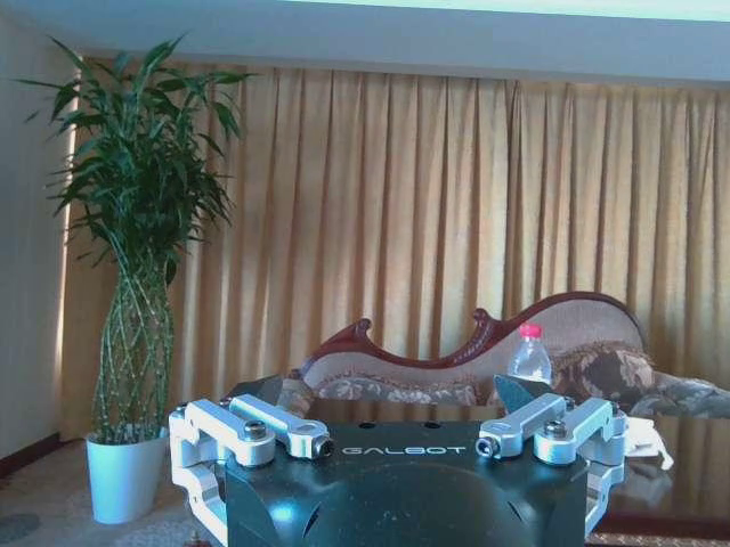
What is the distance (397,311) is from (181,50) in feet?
6.27

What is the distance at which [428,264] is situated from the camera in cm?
270.1

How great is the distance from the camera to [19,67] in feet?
7.42

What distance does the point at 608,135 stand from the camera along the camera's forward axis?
9.072 feet

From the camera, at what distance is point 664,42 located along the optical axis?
2121 millimetres

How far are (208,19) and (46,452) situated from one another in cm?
252.2

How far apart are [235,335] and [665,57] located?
277.0 centimetres

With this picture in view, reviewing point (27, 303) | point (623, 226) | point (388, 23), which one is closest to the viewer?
point (388, 23)

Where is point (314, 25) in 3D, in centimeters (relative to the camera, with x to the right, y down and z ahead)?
(-25.2, -121.0, 213.1)

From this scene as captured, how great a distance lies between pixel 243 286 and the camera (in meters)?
2.72

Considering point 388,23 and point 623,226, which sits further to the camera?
point 623,226

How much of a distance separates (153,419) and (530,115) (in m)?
2.68

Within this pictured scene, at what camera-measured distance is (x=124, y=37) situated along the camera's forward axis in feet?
7.68

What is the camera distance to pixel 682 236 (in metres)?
2.73

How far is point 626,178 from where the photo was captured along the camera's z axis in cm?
275.0

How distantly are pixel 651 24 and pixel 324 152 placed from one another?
1.73 metres

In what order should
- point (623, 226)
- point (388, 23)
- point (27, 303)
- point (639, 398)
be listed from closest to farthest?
point (639, 398), point (388, 23), point (27, 303), point (623, 226)

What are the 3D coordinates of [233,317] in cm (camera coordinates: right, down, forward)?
(-80.5, 23.0, 270.3)

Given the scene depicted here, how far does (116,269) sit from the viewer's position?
8.645 ft

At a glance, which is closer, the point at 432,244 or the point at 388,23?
the point at 388,23

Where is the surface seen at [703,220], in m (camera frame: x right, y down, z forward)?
(2.074, -0.362, 2.754)

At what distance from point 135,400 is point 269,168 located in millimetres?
1486

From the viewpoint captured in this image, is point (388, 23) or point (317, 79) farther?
point (317, 79)
